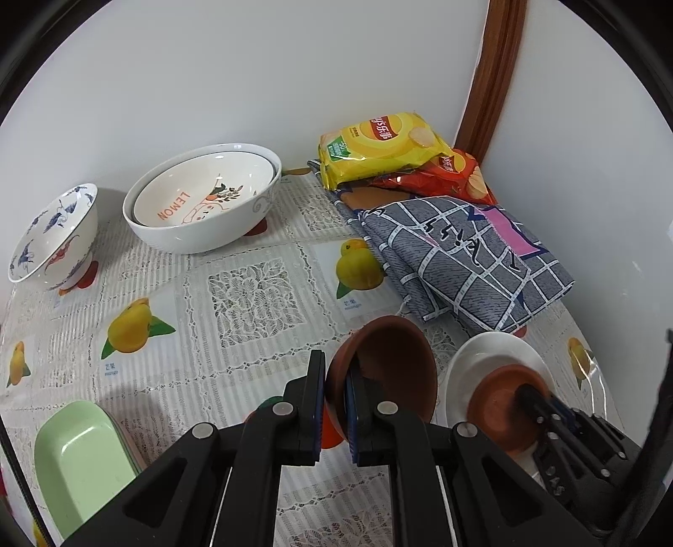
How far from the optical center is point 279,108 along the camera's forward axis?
30.5 cm

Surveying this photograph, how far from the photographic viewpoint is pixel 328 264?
0.870ft

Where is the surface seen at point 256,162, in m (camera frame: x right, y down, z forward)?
(-0.098, -0.169, 0.295)

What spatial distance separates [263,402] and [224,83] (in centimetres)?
38.3

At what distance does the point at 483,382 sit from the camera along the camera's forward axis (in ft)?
0.508

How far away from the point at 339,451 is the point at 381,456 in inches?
4.86

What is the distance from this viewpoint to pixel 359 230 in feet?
0.966

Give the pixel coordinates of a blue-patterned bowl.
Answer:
(53, 236)

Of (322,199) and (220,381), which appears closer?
(220,381)

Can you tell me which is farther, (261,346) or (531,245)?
(531,245)

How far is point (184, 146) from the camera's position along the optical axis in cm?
28.5

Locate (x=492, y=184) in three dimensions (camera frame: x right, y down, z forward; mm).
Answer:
(360, -244, 465)

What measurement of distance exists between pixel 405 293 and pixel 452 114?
0.450 m

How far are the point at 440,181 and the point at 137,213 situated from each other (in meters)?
0.400

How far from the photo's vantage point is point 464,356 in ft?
0.534

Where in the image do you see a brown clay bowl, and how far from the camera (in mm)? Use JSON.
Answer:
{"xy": [391, 366], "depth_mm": 133}

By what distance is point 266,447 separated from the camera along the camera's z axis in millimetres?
58

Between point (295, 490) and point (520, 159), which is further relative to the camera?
point (520, 159)

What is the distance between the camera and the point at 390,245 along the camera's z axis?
0.241 meters
